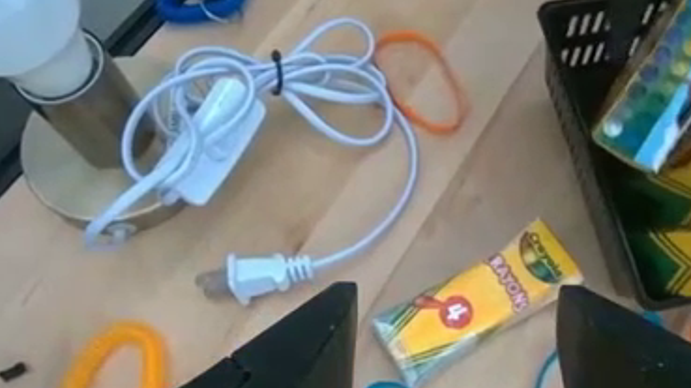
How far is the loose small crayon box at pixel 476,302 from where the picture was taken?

27.1 centimeters.

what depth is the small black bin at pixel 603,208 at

25.8 centimeters.

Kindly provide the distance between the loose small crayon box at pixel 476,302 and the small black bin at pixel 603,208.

7.1 centimeters.

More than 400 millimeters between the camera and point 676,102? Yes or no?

No.

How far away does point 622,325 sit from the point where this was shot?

8.2 centimeters.

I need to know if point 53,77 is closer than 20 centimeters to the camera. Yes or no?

No.

